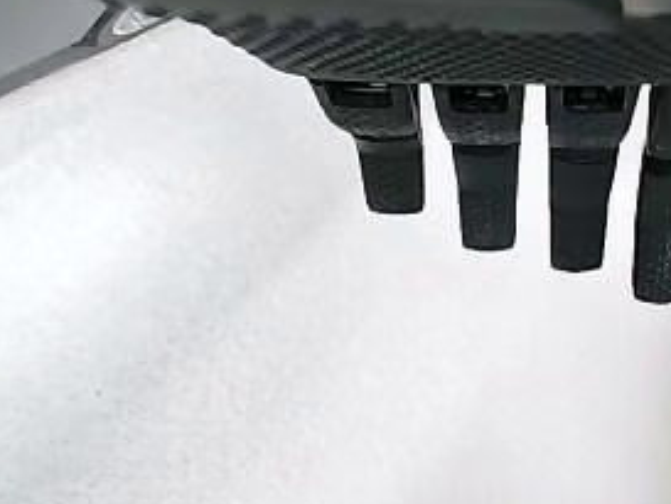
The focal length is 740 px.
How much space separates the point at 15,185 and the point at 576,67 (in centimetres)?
66.1

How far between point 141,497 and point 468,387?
16.11 inches

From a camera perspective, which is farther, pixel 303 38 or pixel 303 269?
pixel 303 269

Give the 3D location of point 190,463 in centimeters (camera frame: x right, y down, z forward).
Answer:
(-12.0, 18.3, 67.6)

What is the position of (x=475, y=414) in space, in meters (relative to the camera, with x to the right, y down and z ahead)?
(0.169, 0.200, 0.892)

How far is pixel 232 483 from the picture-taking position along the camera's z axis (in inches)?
27.12

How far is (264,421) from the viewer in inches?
28.69

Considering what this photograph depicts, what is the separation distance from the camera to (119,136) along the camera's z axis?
2.477 ft

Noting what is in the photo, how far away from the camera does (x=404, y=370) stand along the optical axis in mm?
851

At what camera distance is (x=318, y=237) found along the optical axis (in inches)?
33.39

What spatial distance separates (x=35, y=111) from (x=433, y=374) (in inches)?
18.44

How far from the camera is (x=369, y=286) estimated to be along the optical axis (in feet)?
2.847

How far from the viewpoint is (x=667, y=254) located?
161 millimetres

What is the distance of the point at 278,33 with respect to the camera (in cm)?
7.7

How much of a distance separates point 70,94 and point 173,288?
18.9 centimetres

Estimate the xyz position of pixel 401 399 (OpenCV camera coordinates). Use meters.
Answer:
(0.073, 0.166, 0.832)

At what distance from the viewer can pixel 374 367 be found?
82.8 centimetres

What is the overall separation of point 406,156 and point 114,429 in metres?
0.558

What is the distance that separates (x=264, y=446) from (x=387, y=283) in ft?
0.825
